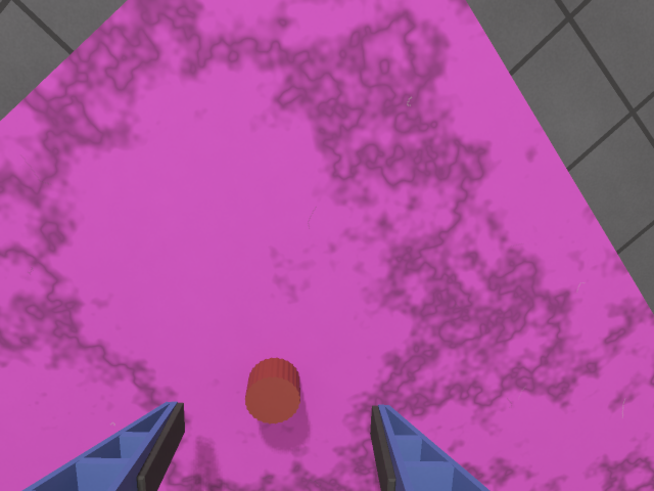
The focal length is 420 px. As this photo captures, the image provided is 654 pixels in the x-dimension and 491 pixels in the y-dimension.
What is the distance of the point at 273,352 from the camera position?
150mm

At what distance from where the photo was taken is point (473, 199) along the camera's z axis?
5.51 inches

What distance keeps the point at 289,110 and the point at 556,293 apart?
0.372 ft

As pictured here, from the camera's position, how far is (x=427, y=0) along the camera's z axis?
0.399 feet

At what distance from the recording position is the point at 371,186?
13.6cm

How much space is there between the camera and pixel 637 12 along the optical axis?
12.8 centimetres

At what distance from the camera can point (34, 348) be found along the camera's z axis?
143 millimetres

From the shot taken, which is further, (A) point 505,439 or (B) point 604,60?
(A) point 505,439

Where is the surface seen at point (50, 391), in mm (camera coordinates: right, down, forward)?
(-98, 51, 148)

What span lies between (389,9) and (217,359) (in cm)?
12.6

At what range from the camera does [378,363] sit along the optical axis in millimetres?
155

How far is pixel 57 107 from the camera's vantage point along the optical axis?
0.12 m

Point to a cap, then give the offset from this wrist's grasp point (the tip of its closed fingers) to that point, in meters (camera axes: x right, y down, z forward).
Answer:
[273,391], offset (-0.002, -0.008, 0.003)

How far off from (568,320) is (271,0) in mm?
148

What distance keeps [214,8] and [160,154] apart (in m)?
0.04

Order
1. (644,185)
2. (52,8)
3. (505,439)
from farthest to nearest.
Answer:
(505,439) > (644,185) > (52,8)

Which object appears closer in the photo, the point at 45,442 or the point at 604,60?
the point at 604,60

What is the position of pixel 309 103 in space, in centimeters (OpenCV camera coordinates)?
(-0.5, -4.3, 12.7)
